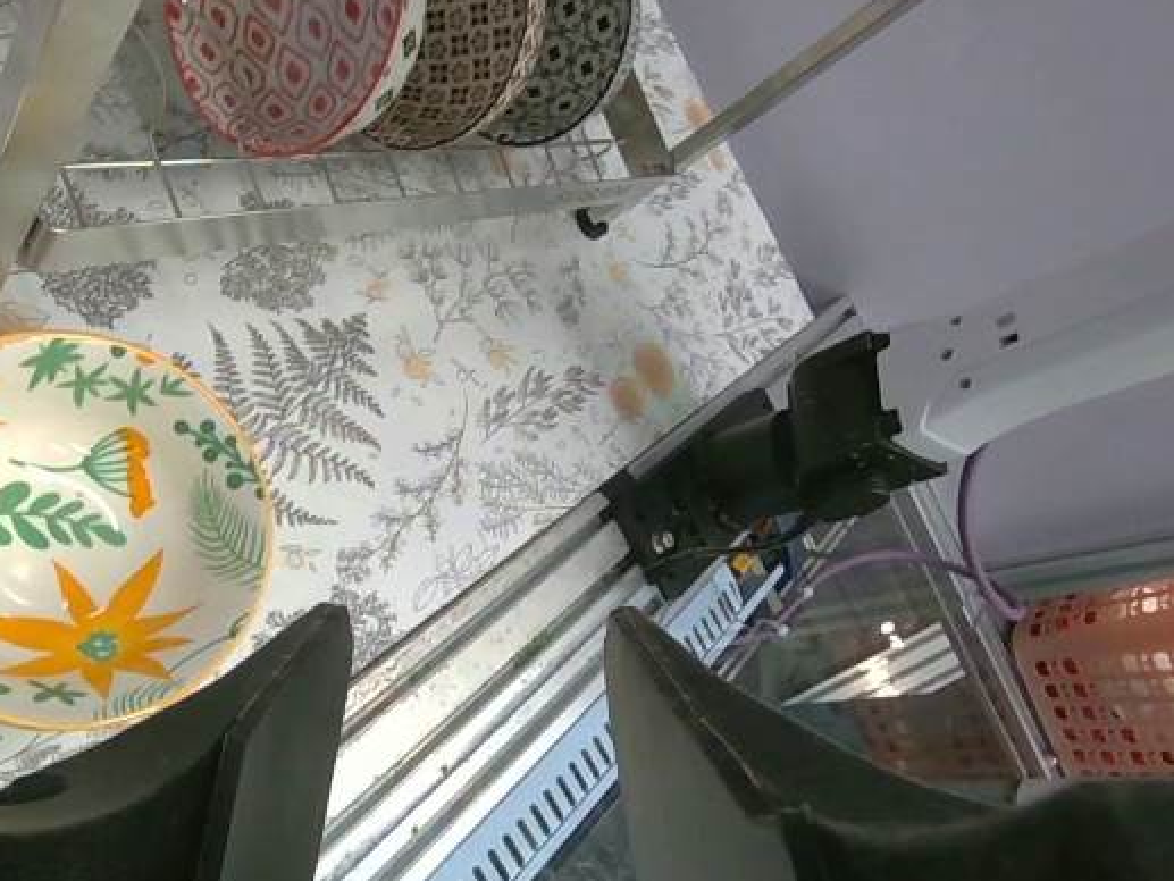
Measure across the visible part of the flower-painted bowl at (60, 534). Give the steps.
Actual size ≈ 12.2 cm
Opposite edges: (44, 729), (75, 332)
Size in pixels = √((75 − 44)² + (729 − 332)²) = 398 px
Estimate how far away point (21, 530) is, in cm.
29.6
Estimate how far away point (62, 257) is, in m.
0.298
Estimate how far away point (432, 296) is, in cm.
47.0
